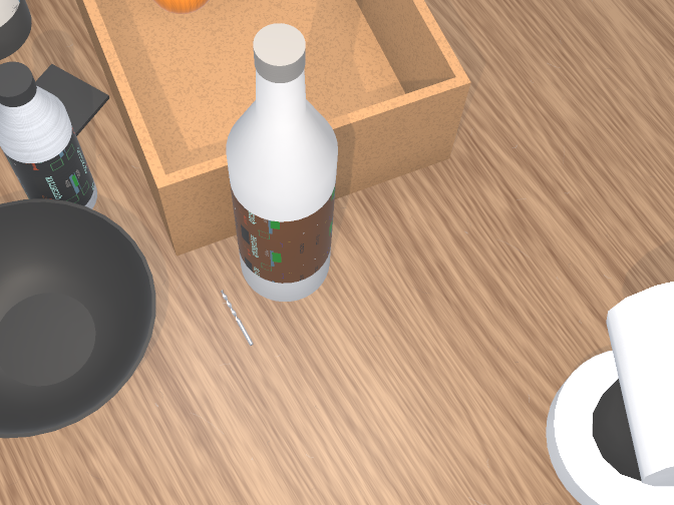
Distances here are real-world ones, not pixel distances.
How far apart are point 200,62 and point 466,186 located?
0.903 ft

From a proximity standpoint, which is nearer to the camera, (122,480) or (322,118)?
(322,118)

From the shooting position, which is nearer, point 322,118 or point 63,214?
point 322,118

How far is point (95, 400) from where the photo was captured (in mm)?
734

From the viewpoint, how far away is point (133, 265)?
0.766m

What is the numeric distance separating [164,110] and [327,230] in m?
0.239

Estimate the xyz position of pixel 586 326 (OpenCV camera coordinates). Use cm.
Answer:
(21.2, 6.3, 80.9)

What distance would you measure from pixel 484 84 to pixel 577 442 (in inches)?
14.02

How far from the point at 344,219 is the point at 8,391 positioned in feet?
1.012

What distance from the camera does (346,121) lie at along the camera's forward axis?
744mm

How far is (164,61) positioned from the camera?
901mm

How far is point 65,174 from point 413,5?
0.315 meters

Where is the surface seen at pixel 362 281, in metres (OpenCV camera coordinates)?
(0.022, 0.024, 0.818)

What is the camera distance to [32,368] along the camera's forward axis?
77.2 cm

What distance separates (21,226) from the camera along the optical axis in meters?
0.782

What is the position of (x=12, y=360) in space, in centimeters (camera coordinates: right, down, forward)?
(-25.9, 8.6, 77.4)

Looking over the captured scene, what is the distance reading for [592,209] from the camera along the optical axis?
2.808ft

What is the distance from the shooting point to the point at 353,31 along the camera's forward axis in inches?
36.40

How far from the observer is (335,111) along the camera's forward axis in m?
0.885

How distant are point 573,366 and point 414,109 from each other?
25.0 cm
